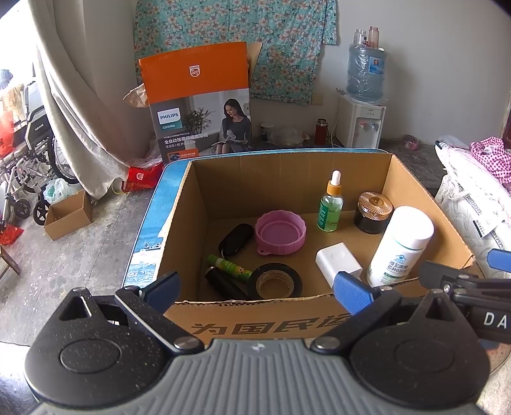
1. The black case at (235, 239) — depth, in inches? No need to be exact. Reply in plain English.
The black case at (235, 239) lies at roughly 14 in from the camera.
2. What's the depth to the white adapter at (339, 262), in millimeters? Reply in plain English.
The white adapter at (339, 262) appears at a camera distance of 284 mm.
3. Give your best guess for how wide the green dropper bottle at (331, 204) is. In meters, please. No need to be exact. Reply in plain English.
The true width of the green dropper bottle at (331, 204) is 0.03 m.
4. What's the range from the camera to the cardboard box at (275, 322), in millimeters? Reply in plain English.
Along the camera's viewing axis, the cardboard box at (275, 322) is 191 mm out.
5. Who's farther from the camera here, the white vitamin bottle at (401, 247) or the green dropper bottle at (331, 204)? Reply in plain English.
Comparing how far the white vitamin bottle at (401, 247) and the green dropper bottle at (331, 204) are from the camera, the farther is the green dropper bottle.
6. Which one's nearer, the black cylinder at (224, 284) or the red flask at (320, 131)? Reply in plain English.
Looking at the black cylinder at (224, 284) and the red flask at (320, 131), the camera sits closer to the black cylinder.
